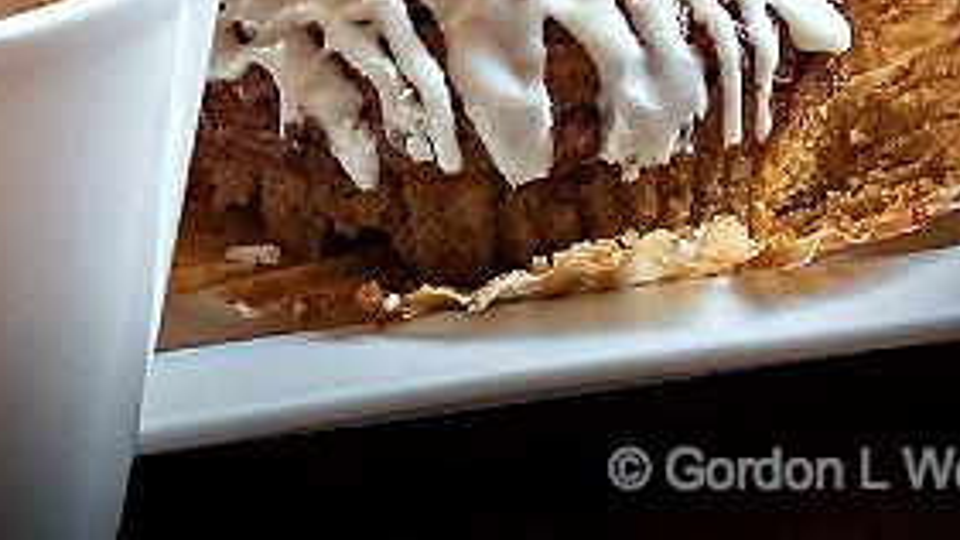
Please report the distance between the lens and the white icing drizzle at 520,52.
47.8 cm
